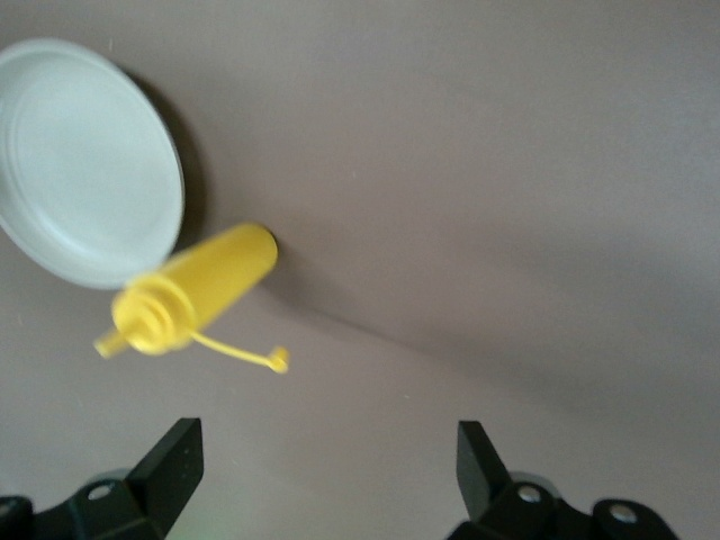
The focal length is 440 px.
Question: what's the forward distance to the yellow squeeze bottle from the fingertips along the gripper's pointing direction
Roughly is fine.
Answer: 9 centimetres.

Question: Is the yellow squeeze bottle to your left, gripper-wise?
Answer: Yes.

